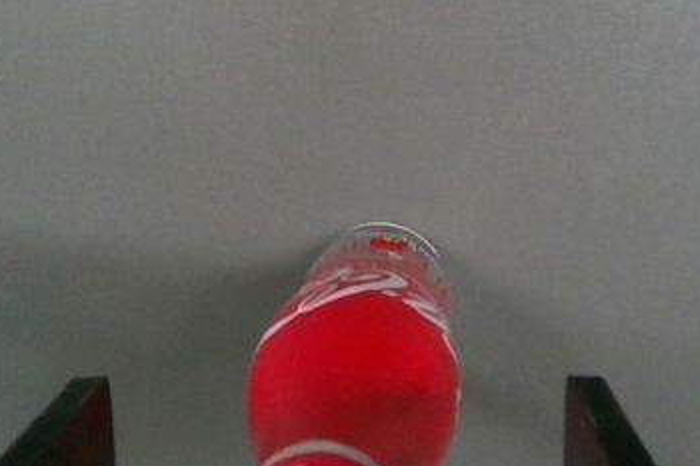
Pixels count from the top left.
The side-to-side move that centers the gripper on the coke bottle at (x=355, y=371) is 0.4 cm to the right.
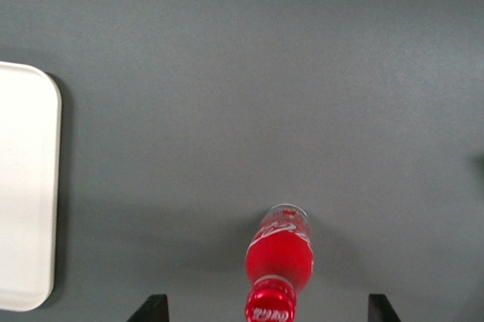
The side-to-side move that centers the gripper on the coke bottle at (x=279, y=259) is 0.4 cm to the right.
